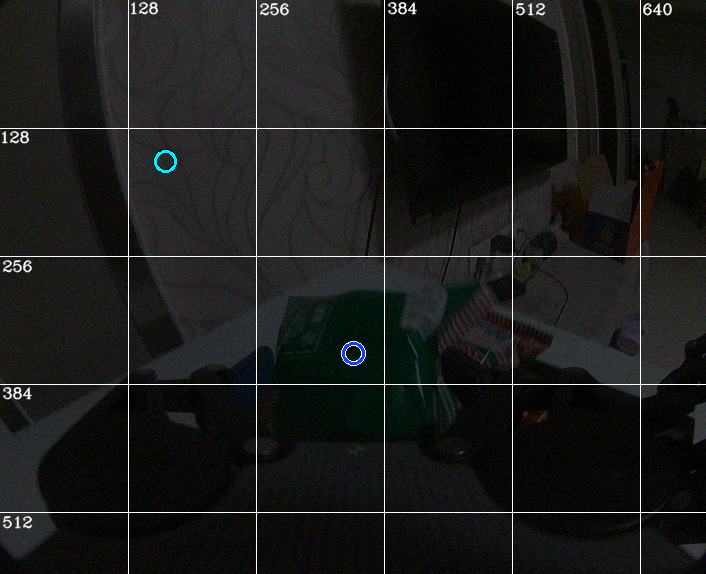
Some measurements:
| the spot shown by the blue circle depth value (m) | 0.12 |
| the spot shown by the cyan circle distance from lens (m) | 0.39 |
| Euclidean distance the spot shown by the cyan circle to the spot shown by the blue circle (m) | 0.43 |
